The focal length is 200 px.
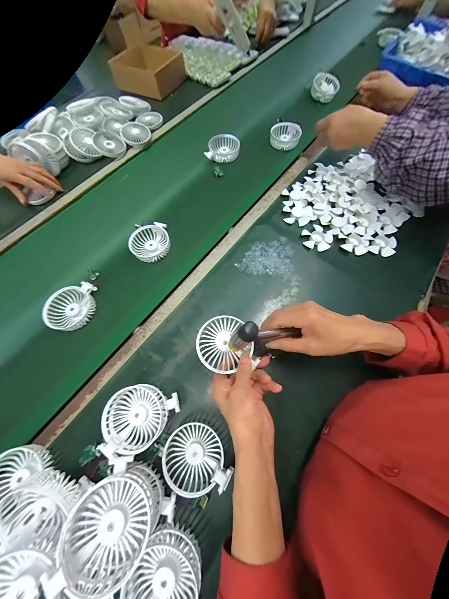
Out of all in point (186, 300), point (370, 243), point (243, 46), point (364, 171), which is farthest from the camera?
point (243, 46)

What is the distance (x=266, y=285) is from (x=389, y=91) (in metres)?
0.759

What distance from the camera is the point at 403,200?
0.487 meters

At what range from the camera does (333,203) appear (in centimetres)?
49.6

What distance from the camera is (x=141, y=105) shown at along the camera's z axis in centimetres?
65.5

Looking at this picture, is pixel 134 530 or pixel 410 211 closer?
pixel 134 530

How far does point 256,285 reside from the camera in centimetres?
42.8

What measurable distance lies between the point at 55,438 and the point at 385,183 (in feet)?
2.687

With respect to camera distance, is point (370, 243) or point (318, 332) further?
point (370, 243)

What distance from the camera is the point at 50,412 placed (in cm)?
44.1

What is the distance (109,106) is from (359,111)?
0.703 m

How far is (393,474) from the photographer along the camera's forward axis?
202mm

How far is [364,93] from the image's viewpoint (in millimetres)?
626

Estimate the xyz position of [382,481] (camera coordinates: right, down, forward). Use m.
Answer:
(0.163, 0.187, 0.203)

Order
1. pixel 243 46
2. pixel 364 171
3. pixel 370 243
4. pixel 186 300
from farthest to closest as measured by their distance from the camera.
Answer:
pixel 243 46 > pixel 364 171 > pixel 370 243 > pixel 186 300

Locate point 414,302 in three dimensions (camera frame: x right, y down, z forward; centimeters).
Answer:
(40.0, 0.7, 41.6)

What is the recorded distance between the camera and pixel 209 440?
1.076ft

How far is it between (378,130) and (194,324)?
0.557 meters

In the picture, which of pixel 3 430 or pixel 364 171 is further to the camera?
pixel 364 171

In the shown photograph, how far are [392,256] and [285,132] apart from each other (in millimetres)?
482

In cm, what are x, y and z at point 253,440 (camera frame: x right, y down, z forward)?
(3.4, 16.7, 23.4)

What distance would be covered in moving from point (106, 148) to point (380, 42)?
111.9 centimetres

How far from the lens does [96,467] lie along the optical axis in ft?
1.016
